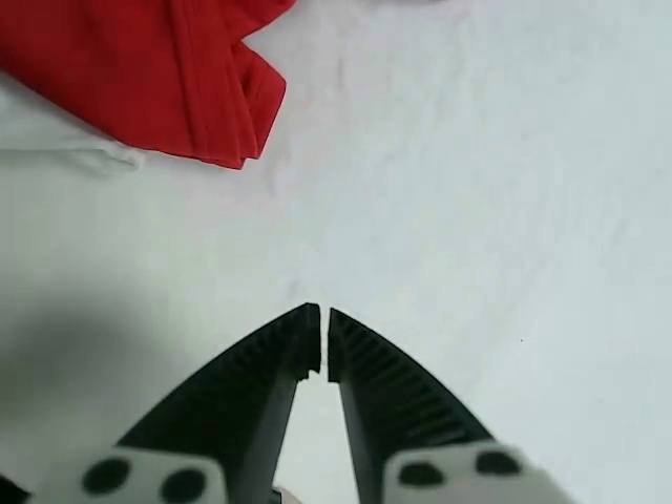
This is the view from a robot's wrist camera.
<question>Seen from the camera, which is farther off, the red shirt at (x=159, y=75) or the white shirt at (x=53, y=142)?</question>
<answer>white shirt</answer>
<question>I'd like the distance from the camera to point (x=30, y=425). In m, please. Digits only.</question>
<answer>0.211</answer>
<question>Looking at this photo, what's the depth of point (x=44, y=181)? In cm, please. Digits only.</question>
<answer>19.4</answer>
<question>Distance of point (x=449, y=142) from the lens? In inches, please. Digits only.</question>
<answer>8.1</answer>
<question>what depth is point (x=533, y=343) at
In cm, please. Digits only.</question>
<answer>22.8</answer>
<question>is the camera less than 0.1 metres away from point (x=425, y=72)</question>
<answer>No.</answer>
